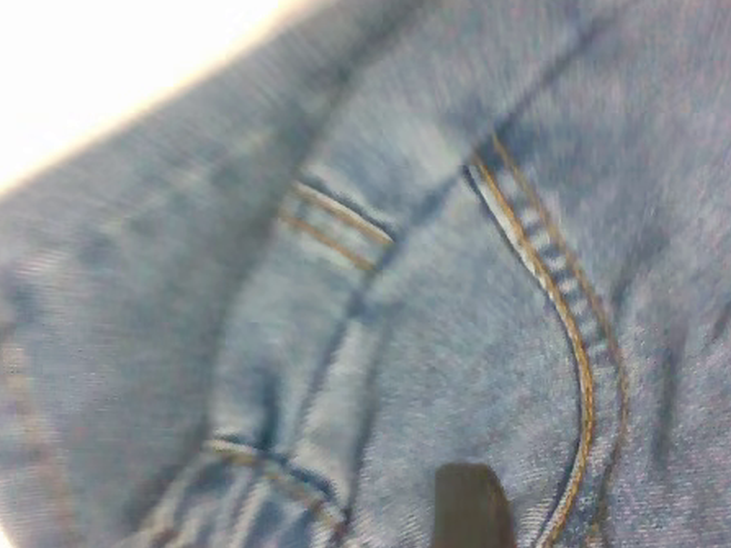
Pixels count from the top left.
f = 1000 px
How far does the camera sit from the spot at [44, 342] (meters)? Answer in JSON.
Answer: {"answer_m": 0.222}
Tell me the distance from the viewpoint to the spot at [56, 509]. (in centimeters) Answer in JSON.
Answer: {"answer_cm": 22.0}
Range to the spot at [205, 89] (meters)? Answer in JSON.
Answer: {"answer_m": 0.222}
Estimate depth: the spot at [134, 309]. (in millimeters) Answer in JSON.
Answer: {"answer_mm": 223}
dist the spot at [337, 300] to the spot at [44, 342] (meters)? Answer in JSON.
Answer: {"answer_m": 0.066}
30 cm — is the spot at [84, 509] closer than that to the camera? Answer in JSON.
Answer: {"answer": true}
